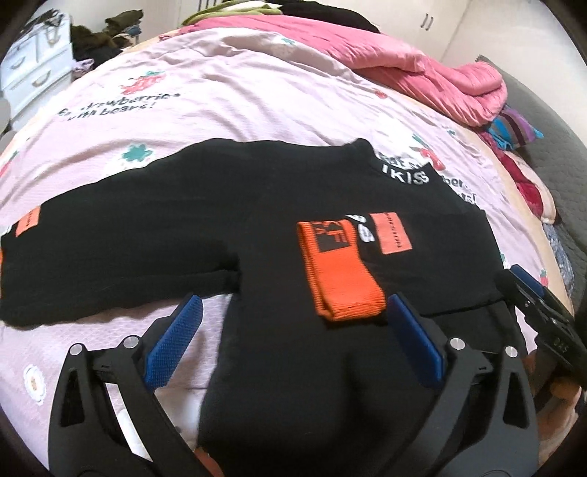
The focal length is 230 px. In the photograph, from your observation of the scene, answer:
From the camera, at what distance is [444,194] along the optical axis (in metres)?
0.30

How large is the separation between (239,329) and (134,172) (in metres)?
0.18

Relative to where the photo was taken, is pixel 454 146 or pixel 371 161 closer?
pixel 371 161

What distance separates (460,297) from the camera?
0.20m

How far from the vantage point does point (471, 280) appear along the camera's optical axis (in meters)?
0.21

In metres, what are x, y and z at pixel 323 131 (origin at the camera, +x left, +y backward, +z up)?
(-0.043, -0.305, 0.149)

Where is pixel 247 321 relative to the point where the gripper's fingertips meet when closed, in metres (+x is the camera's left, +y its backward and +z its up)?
(0.029, -0.003, -0.022)

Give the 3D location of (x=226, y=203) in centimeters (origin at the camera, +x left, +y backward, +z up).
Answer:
(5.5, -18.0, 2.5)

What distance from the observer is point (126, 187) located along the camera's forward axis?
16.5cm

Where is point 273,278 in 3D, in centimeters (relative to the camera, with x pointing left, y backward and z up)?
(1.3, -15.5, -3.1)

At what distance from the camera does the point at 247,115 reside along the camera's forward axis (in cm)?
27.0

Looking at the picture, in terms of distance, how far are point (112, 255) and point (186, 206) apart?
0.244 ft

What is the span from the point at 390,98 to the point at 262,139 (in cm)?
50.0

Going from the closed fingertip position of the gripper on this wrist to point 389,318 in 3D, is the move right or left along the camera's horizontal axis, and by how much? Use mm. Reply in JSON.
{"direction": "right", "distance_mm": 52}

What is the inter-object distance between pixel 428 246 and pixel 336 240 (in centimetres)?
12.2

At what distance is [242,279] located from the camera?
0.14 metres

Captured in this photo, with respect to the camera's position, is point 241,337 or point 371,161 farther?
point 371,161

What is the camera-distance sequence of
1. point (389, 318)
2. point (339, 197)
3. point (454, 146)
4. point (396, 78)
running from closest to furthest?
point (389, 318) → point (339, 197) → point (454, 146) → point (396, 78)

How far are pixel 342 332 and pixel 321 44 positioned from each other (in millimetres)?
710

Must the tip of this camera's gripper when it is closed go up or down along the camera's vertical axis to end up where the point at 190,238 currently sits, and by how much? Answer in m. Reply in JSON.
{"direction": "up", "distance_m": 0.031}

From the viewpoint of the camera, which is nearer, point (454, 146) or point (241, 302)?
point (241, 302)

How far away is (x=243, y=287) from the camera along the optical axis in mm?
143

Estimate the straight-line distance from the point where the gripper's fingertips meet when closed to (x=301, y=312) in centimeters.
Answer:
3.0

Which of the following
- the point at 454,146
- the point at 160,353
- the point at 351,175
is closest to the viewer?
the point at 160,353

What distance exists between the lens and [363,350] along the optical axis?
0.15m

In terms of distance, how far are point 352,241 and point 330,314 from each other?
72mm

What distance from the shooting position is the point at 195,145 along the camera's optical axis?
0.655 feet
